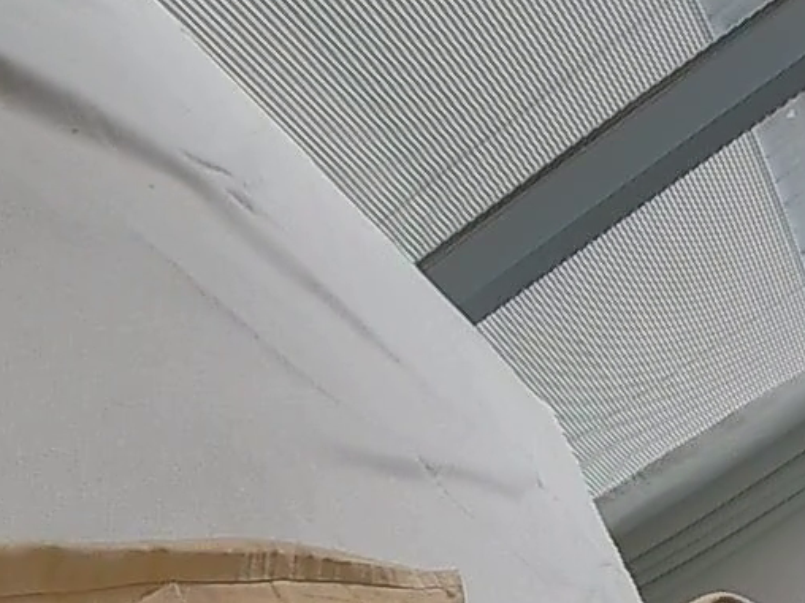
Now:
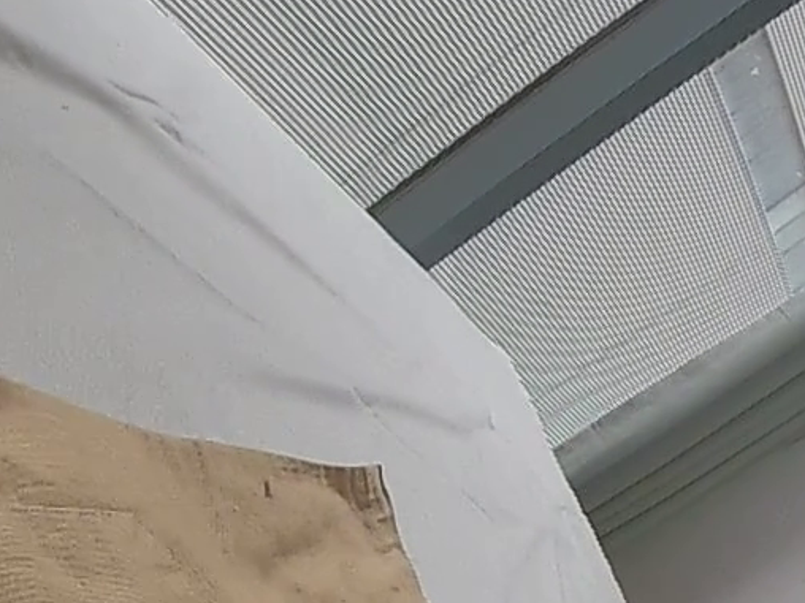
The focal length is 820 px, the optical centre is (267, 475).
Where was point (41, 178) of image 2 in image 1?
[136, 261]
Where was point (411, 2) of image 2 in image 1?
[460, 61]
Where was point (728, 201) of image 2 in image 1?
[764, 250]
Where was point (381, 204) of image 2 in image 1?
[430, 259]
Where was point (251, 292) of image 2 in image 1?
[323, 364]
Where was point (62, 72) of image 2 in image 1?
[144, 147]
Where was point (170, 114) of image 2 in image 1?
[239, 182]
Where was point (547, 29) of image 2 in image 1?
[593, 86]
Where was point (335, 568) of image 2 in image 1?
out of view
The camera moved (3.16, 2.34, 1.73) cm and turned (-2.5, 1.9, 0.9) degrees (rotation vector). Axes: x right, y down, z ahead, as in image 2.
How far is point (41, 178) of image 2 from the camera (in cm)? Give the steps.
Same point in image 1: (136, 261)
Lens distortion: too large to triangulate
Estimated depth: about 41.9 cm
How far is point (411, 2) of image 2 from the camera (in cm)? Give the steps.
Same point in image 1: (460, 61)
Lens distortion: too large to triangulate
Estimated depth: about 117.1 cm
